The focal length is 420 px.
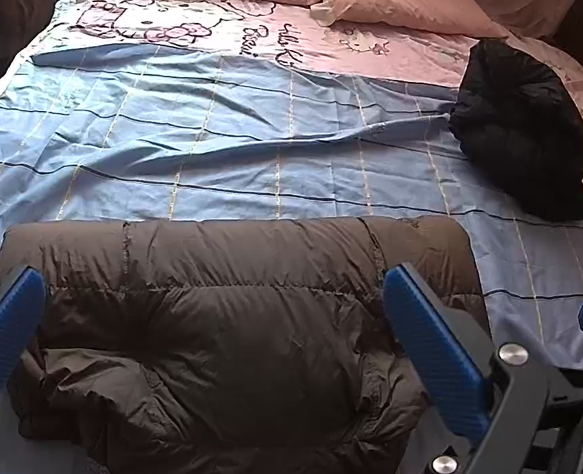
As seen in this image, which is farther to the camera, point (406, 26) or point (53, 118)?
point (406, 26)

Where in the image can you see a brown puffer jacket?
(232, 342)

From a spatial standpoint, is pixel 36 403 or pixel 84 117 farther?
pixel 84 117

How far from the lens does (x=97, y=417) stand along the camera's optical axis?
34.5 cm

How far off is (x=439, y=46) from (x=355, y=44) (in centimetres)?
34.1

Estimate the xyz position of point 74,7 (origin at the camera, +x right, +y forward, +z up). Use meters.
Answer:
(-0.640, 0.983, 0.673)

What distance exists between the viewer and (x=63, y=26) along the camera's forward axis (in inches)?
35.20

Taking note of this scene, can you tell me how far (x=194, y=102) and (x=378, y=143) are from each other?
38.1 cm

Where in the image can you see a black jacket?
(523, 132)

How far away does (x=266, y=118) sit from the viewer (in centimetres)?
79.2

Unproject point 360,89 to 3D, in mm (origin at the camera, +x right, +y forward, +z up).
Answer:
(169, 927, 336)

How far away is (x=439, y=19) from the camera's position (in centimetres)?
126.2

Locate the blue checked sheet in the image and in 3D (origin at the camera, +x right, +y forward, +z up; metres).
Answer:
(184, 139), at (-0.189, 0.711, 0.173)

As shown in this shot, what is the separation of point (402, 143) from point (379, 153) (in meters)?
0.078

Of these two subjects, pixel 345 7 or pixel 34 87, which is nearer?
pixel 34 87

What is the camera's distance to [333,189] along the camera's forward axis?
2.325 ft

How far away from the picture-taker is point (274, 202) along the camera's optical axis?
2.179 feet

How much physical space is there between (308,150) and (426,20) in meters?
0.879

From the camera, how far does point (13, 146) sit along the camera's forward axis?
0.612 m

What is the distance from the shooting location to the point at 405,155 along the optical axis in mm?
807
